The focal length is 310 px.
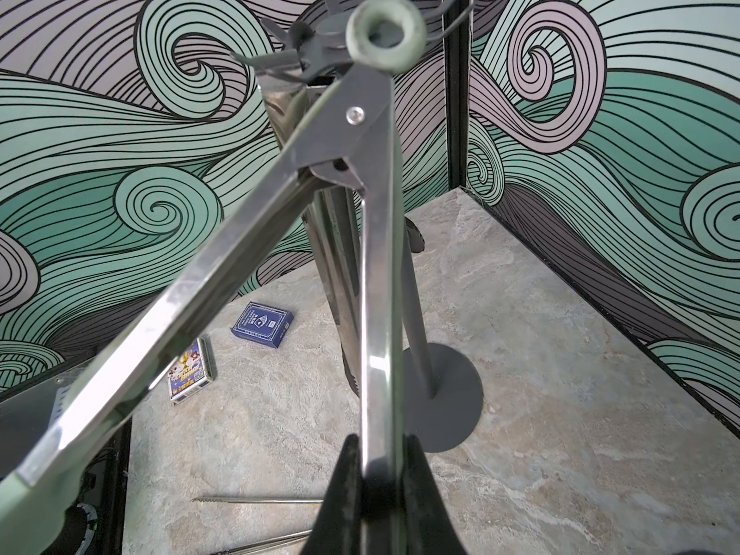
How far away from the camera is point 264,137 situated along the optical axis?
1.679 feet

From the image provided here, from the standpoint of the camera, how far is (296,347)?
1.713 ft

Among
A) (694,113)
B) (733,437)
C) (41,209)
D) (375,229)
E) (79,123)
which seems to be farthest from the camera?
(41,209)

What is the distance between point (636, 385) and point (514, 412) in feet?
0.52

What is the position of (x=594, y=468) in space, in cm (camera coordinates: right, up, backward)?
(26.0, -20.6, -35.5)

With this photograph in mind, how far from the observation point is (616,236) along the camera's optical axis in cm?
40.9

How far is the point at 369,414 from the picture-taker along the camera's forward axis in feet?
0.27

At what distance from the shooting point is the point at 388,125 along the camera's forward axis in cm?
9.4

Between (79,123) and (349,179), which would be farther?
(79,123)

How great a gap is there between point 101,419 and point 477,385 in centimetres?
42.4

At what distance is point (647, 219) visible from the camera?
36.5 cm

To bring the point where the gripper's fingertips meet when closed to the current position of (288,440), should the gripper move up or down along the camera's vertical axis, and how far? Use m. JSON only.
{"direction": "down", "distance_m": 0.160}

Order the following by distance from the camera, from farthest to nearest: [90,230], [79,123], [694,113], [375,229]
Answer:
[90,230], [79,123], [694,113], [375,229]

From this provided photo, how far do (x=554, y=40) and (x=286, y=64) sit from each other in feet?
1.38

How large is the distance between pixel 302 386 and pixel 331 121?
0.44 meters

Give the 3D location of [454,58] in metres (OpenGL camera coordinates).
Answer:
(0.151, 0.362, -0.545)

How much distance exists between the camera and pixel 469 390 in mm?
430

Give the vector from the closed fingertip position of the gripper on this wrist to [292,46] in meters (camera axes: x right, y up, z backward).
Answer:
(-0.034, 0.136, -0.029)

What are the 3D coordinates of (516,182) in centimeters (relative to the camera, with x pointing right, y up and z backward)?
(26.2, 15.8, -54.8)

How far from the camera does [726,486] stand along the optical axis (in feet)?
1.06

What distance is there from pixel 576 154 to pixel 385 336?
469 mm

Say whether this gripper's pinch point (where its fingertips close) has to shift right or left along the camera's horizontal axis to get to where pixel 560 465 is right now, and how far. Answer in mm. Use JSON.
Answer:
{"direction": "right", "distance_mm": 222}

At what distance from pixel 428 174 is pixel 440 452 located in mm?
525

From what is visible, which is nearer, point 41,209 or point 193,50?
point 193,50

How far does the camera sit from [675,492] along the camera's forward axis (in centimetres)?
32.9

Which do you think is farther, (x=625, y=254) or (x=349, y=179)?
(x=625, y=254)

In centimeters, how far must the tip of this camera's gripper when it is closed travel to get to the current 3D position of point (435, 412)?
35.9
